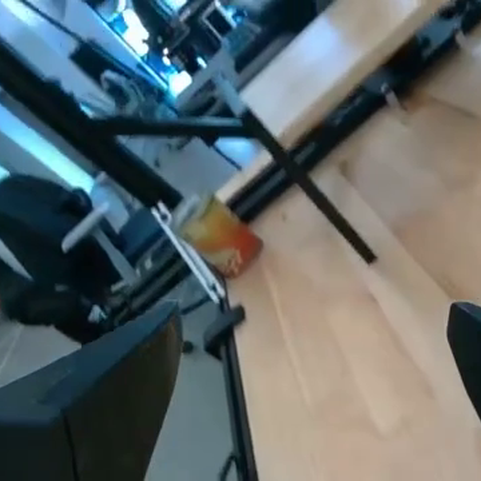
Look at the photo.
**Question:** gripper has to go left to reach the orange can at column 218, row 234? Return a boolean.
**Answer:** true

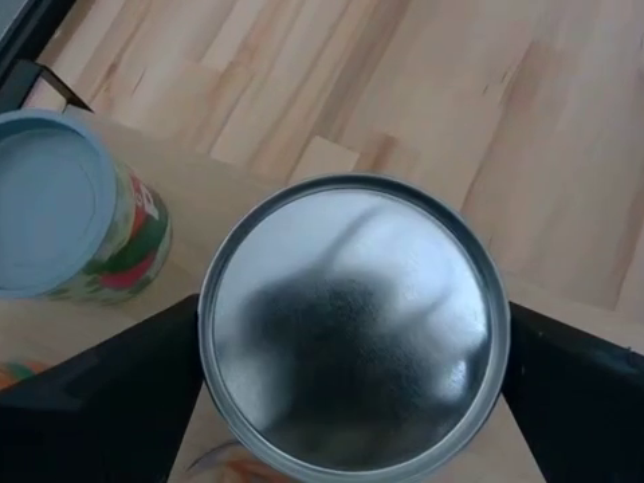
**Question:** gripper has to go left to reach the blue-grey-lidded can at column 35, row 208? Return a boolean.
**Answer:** true

